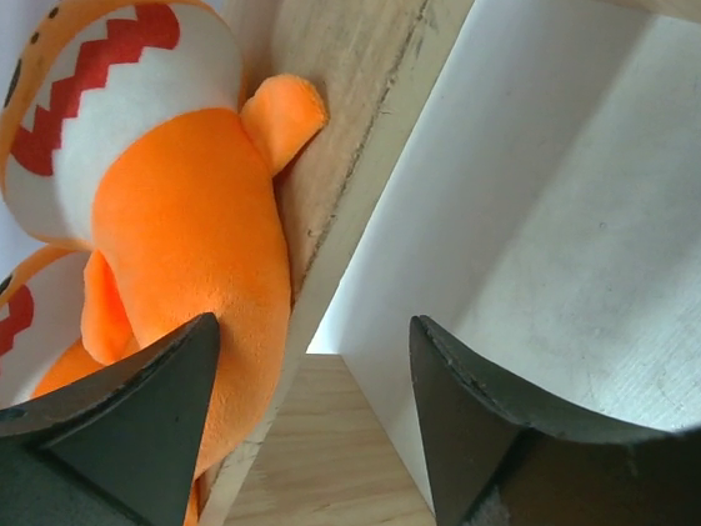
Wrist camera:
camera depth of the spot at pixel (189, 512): 21.4 centimeters
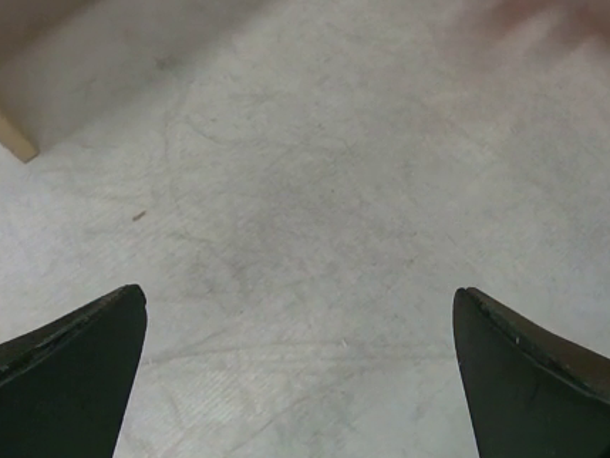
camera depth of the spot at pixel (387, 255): 38.4 centimeters
